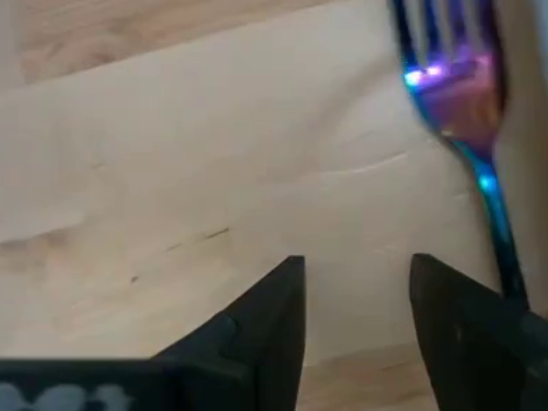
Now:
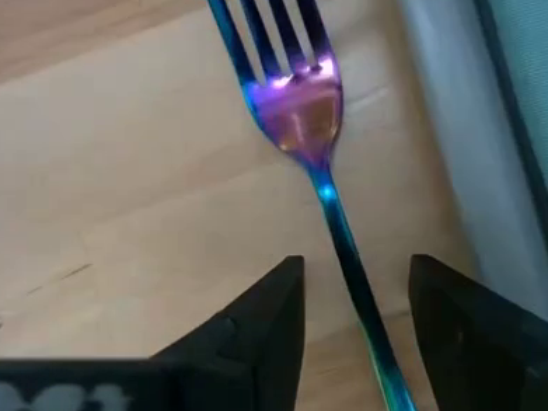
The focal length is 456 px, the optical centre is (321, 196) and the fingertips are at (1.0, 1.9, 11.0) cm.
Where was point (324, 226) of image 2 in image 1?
[477, 217]
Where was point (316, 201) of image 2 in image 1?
[473, 190]
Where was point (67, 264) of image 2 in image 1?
[210, 226]
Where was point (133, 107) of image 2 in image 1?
[293, 81]
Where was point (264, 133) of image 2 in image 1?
[425, 119]
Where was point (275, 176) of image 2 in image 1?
[431, 162]
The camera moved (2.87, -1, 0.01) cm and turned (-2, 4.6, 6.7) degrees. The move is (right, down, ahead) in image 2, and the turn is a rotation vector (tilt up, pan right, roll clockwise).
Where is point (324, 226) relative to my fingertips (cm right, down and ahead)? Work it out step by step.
Same point in image 1: (477, 217)
Lens distortion: small
With the camera's turn undone = (477, 217) rotated by (2, -4.6, -6.7) degrees = (438, 185)
Parallax in x = 438 − 324 = 114 px
Pixels from centre = 438 − 321 = 117 px
Depth = (focal length × move right − pixels from centre × move ahead) / parallax = (456 × 2.87 − 117 × 0.01) / 114 = (1308.72 − 1.17) / 114 = 1307.55 / 114 = 11.5 cm
Right of the camera = (x − centre x) × depth / focal length = (324 − 321) × 11.5 / 456 = 0.1 cm
Down from the camera = (y − centre y) × depth / focal length = (226 − 196) × 11.5 / 456 = 0.8 cm
From the fingertips = (right, down, depth) − fingertips = (0.1, 0.8, 11.5) − (1.0, 1.9, 11.0) = (-0.9, -1.1, 0.5) cm
Would closing now pinch that exact spot? maybe
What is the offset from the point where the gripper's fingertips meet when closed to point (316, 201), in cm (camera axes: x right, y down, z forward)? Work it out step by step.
Same point in image 1: (473, 190)
Lens distortion: small
With the camera's turn undone = (473, 190) rotated by (2, -4.6, -6.7) degrees = (431, 159)
Parallax in x = 431 − 316 = 115 px
Pixels from centre = 431 − 321 = 110 px
Depth = (focal length × move right − pixels from centre × move ahead) / parallax = (456 × 2.87 − 110 × 0.01) / 115 = (1308.72 − 1.1) / 115 = 1307.62 / 115 = 11.4 cm
Right of the camera = (x − centre x) × depth / focal length = (316 − 321) × 11.4 / 456 = -0.1 cm
Down from the camera = (y − centre y) × depth / focal length = (201 − 196) × 11.4 / 456 = 0.1 cm
From the fingertips = (right, down, depth) − fingertips = (-0.1, 0.1, 11.4) − (1.0, 1.9, 11.0) = (-1.1, -1.8, 0.4) cm
Would closing now pinch that exact spot? maybe
